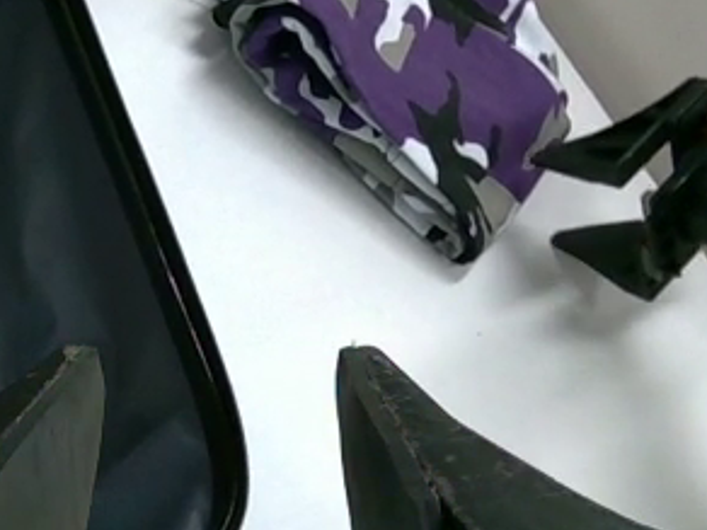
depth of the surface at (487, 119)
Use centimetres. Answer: roughly 69.5 centimeters
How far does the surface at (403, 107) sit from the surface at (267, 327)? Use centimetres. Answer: roughly 18.4 centimeters
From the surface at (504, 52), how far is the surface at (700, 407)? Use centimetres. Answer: roughly 31.2 centimeters
